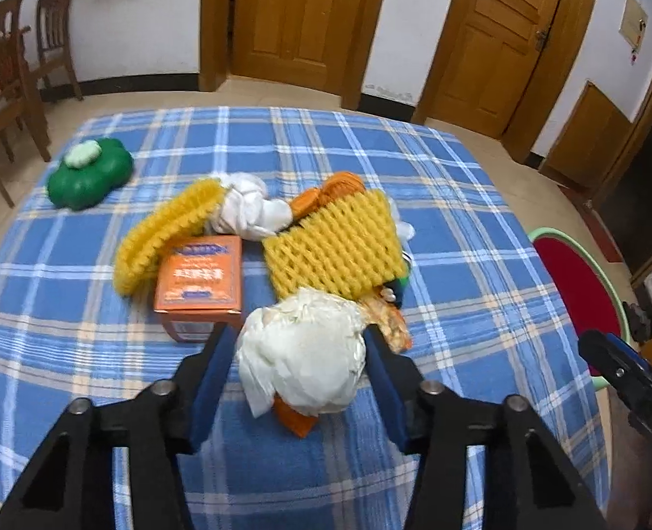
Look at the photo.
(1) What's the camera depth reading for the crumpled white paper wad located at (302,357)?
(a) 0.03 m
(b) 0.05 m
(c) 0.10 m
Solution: c
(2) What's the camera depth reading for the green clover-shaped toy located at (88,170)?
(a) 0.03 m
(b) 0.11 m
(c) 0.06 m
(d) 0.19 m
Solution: d
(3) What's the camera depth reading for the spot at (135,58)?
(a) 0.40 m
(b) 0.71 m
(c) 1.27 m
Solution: c
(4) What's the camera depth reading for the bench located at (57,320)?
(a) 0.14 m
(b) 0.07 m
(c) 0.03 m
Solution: a
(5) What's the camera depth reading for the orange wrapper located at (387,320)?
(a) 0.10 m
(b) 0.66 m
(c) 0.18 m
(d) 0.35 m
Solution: c
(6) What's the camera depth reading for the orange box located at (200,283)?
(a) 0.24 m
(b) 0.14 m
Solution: b
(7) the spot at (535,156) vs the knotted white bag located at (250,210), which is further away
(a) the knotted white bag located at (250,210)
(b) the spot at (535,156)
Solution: b
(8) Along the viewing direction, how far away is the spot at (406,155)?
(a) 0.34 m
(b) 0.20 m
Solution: a
